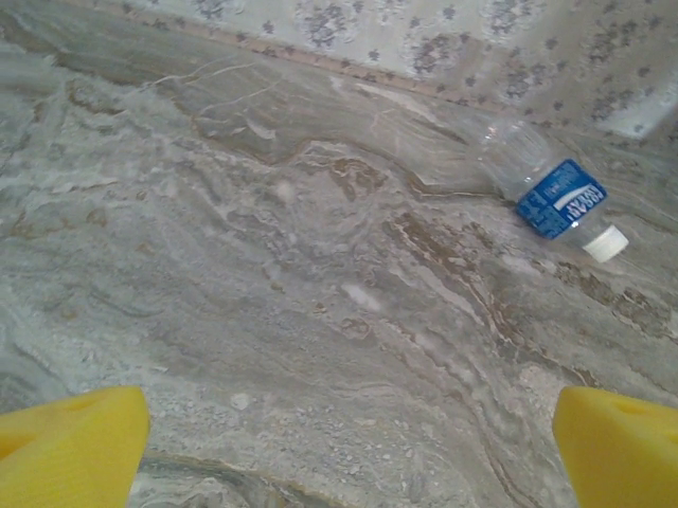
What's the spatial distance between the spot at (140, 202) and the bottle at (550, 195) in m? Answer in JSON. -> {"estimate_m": 0.334}
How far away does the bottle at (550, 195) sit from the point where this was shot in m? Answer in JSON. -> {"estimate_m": 0.356}
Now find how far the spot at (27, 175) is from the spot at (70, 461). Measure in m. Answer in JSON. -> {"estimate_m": 0.309}
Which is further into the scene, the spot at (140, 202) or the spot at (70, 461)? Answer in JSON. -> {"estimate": "spot at (140, 202)"}
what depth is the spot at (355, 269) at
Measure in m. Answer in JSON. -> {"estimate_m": 0.328}
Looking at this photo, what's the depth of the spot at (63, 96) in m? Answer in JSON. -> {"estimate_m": 0.342}
